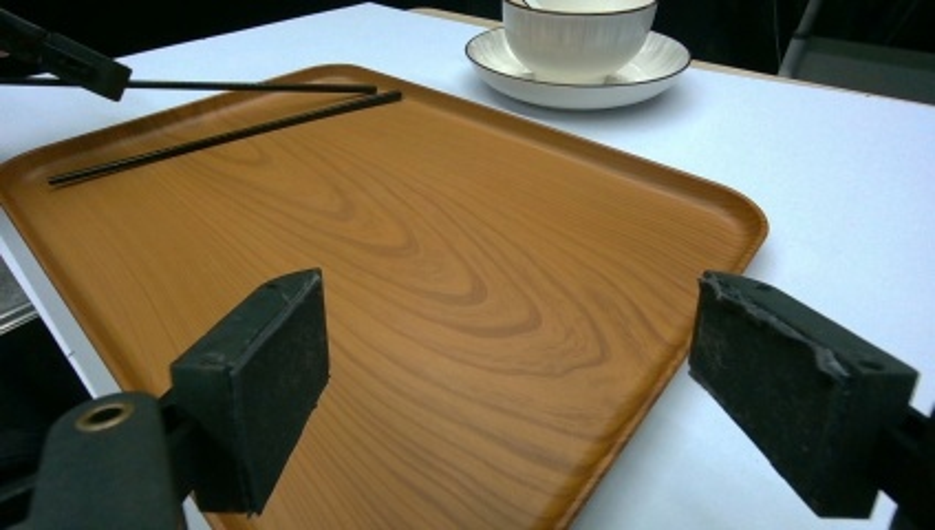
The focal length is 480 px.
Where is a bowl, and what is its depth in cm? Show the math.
Pixel: (576, 38)
Edge pixels: (508, 41), (645, 41)
Size in the image = 645 - 508 = 137 px
Real size ~ 9.9 cm
Depth = focal length * real size / size in the image = 480 * 9.9 / 137 = 34.7 cm
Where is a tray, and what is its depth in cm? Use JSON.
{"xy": [510, 246], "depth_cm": 23.7}
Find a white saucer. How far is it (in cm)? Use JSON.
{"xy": [605, 93], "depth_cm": 33.0}
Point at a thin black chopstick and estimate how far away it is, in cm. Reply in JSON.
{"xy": [364, 102], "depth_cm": 36.9}
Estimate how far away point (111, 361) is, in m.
0.178
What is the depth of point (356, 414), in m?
0.167
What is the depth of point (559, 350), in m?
0.188
